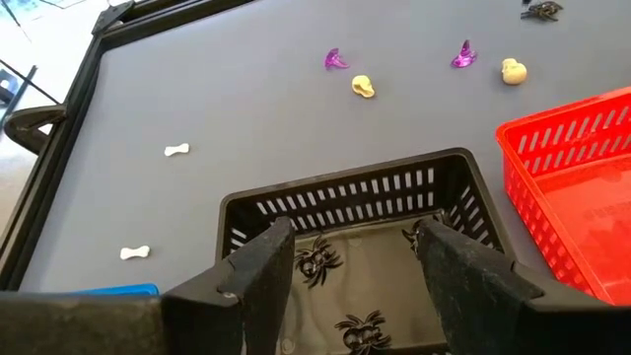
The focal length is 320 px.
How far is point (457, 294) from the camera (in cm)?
7.7
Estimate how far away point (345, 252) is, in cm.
22.4
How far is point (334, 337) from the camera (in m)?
0.20
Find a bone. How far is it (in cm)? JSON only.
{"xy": [141, 251], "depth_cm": 26.8}
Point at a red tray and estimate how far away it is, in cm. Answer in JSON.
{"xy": [566, 144], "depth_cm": 19.5}
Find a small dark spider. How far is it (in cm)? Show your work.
Position in the image: (314, 259)
Edge pixels: (302, 272), (334, 251)
Size in pixels = sqrt((334 - 302)^2 + (272 - 251)^2) = 38 px
True size ≈ 2.7 cm
Distance from the camera = focal length * true size / size in pixels = 320 * 2.7 / 38 = 22.7 cm
